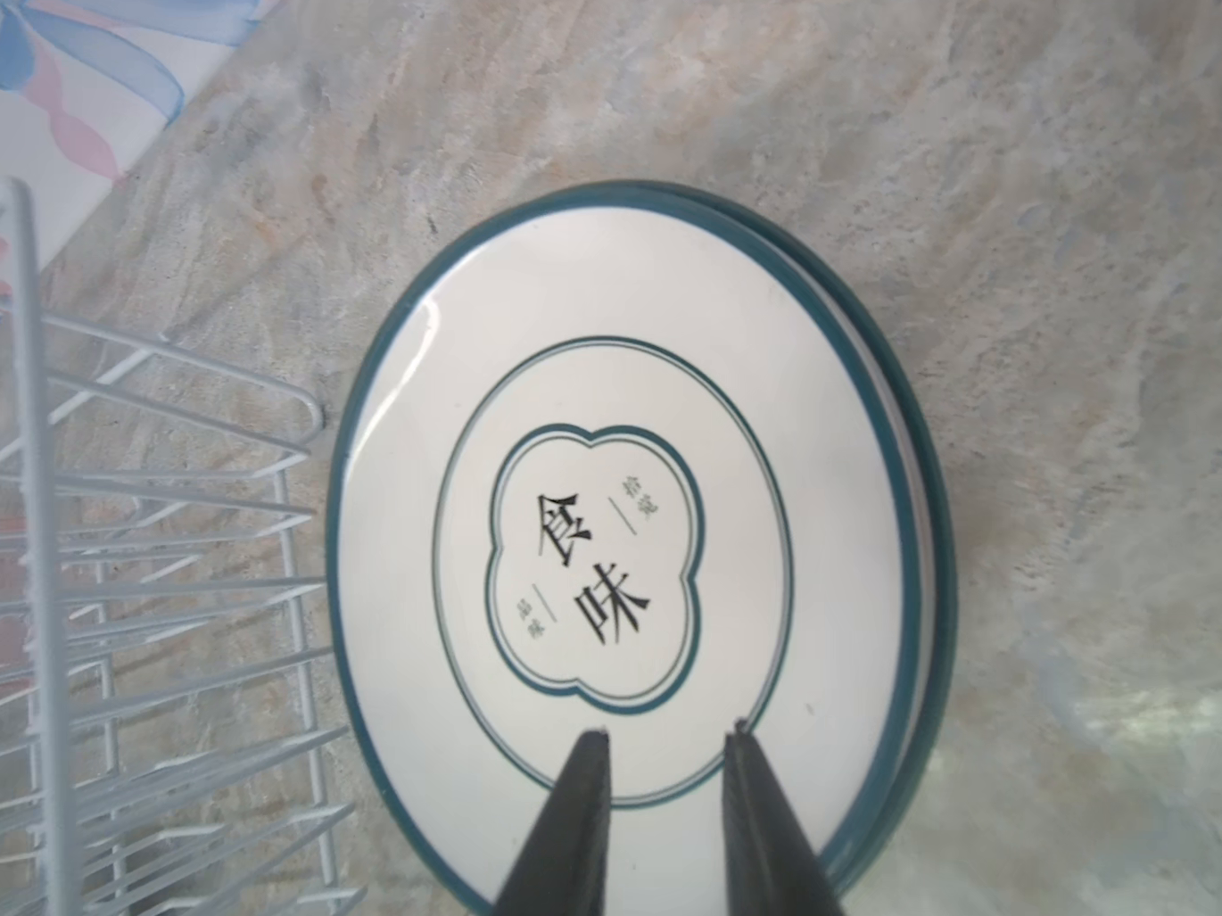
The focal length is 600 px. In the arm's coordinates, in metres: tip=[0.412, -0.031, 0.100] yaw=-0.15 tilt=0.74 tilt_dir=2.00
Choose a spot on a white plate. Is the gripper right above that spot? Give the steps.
White plate: at (631, 522)
Spot straight below the gripper: (757, 682)
Gap right in the picture ~ -0.035 m
Gap up in the picture ~ 0.034 m
Picture right, in the arm's axes = (cos(yaw), sin(yaw)) = (cos(-0.15), sin(-0.15)) = (0.989, -0.149)
Picture up, in the arm's axes = (-sin(yaw), cos(yaw)) = (0.149, 0.989)
Move = gap right * picture right + gap up * picture up = -0.035 * (0.989, -0.149) + 0.034 * (0.149, 0.989) = (-0.030, 0.039) m
New position = tip + move = (0.412, -0.031) + (-0.030, 0.039) = (0.382, 0.008) m
Length of the move = sqrt((-0.030)**2 + 0.039**2) = 0.049 m
Lined up (within 0.02 m)? 0.049 >= 0.02, so no
